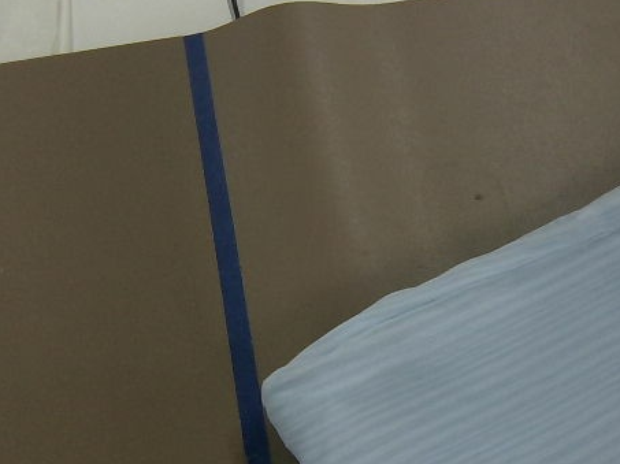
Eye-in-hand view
<question>what depth is the surface at (568, 145) at</question>
<answer>about 0.311 m</answer>
<question>How far do you reckon the surface at (125, 330) is from the surface at (136, 233)?</question>
<answer>about 0.046 m</answer>
<question>Give the depth of the surface at (156, 252) relative to the camera.</question>
<answer>about 0.294 m</answer>
<question>What distance is the surface at (604, 171) from the camera at?</question>
<answer>about 0.305 m</answer>
<question>How far from the surface at (568, 145) is the surface at (383, 115)?</question>
<answer>about 0.091 m</answer>
<question>Kindly provide the distance between the surface at (156, 252) and the surface at (207, 149).</question>
<answer>about 0.056 m</answer>
<question>What's the distance to the surface at (383, 115) from the camera position?</question>
<answer>about 0.318 m</answer>
